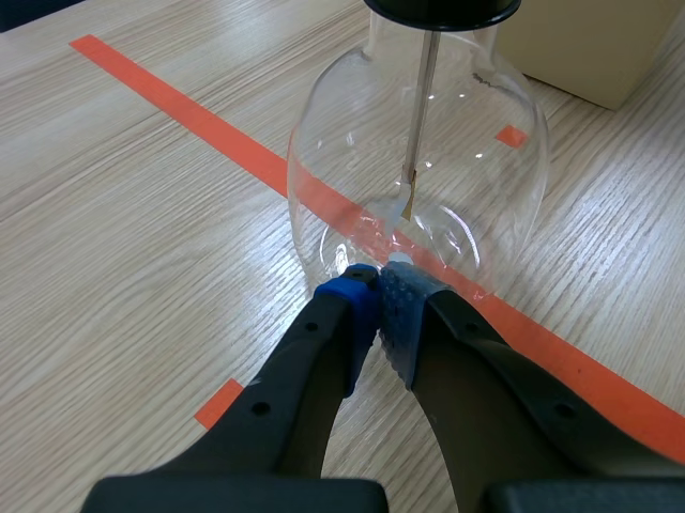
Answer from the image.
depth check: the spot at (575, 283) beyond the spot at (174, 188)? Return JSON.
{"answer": false}
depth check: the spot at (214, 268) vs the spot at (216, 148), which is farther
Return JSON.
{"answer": "spot at (216, 148)"}
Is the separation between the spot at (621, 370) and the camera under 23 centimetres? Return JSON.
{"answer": true}
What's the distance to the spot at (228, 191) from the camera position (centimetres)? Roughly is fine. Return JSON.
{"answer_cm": 23}
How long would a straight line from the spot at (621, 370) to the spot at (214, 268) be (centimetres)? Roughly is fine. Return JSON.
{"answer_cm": 18}
